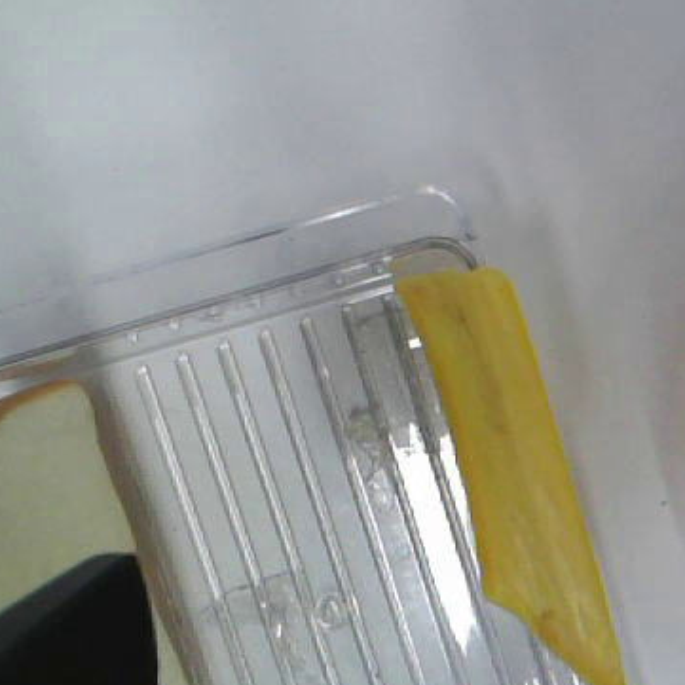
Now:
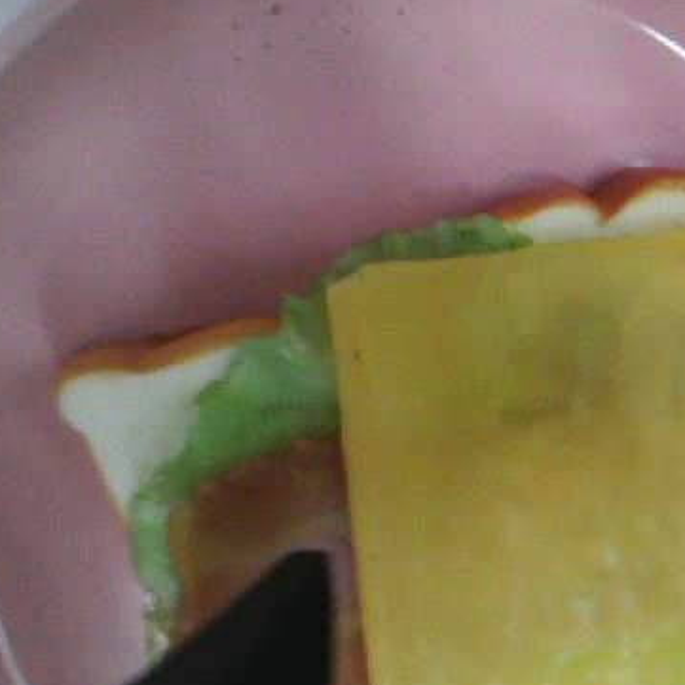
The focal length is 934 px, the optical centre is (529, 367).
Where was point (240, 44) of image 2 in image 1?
out of view
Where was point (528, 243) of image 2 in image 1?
out of view
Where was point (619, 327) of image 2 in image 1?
out of view
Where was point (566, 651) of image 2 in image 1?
out of view
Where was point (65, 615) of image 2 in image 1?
out of view
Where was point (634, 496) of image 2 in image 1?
out of view
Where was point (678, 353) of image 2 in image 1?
out of view
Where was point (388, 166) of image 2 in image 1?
out of view
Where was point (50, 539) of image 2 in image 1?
out of view
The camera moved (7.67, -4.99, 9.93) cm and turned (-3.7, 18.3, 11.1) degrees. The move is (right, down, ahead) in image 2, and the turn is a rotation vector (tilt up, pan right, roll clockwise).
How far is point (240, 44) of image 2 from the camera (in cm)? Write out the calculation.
Match in image 1: out of view, so can't triangulate
Estimated depth ~ 15.2 cm
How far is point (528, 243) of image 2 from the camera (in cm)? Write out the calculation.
Match in image 1: out of view, so can't triangulate
Estimated depth ~ 15.6 cm
